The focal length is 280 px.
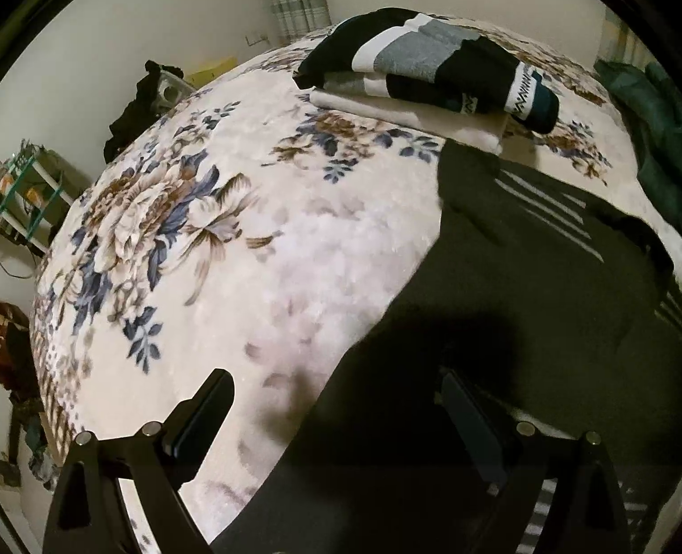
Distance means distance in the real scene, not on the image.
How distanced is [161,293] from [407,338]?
0.23m

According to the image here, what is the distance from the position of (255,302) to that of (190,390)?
0.297 ft

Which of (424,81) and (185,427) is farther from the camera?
(424,81)

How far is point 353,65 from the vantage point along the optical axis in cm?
24.6

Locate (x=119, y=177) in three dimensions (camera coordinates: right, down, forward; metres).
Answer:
(-0.433, -0.203, 0.375)

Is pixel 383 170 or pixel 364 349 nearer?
pixel 364 349

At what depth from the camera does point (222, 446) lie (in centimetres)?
15.5

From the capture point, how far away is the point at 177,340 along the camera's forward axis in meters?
0.20

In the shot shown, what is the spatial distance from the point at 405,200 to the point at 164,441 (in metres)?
0.24

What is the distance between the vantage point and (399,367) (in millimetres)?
164

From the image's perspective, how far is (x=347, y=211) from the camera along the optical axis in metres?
0.23

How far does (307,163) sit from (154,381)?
262mm

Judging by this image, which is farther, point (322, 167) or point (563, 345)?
point (322, 167)

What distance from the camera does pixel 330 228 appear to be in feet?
0.75

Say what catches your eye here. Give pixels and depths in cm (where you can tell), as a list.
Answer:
- floral bedspread (245, 239): 23.4 cm
- dark green cloth (660, 136)

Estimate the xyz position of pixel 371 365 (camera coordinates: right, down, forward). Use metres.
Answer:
(0.020, 0.057, 0.168)

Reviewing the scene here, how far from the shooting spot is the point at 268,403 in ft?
0.55

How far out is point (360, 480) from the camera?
0.432 ft
